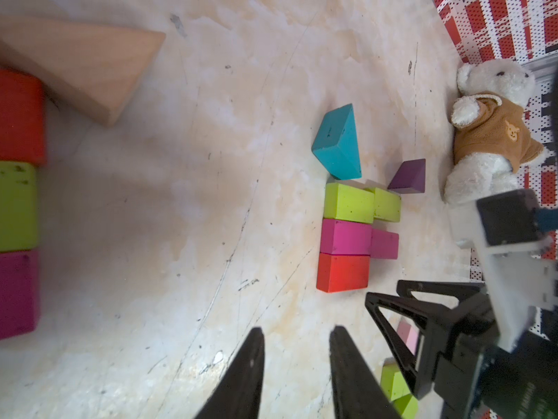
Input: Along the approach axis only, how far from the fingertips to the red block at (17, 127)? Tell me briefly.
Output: 2.3 centimetres.
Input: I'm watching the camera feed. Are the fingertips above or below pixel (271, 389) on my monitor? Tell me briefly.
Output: The fingertips appear above pixel (271, 389) in the 2D image.
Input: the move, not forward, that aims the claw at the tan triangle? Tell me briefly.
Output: Slide 7.5 centimetres to the left and 9.3 centimetres up.
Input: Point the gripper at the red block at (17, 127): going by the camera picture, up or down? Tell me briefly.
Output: Up, in the camera frame.
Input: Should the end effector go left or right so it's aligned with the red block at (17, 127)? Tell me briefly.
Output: left
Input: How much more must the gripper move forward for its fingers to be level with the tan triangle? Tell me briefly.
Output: Approx. 3.5 centimetres.
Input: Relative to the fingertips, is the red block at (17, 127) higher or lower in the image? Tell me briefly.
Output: The red block at (17, 127) is higher in the image.
